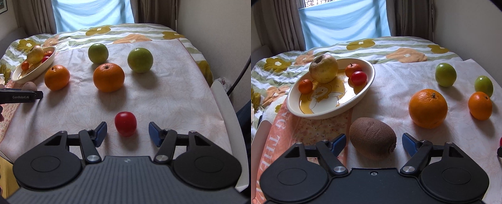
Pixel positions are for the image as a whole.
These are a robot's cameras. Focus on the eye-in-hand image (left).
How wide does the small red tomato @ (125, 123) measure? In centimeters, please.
3.0
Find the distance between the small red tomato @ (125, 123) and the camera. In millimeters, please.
150
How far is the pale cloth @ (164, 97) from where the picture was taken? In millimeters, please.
201
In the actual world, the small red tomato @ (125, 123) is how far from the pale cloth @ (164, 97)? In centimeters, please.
9.2
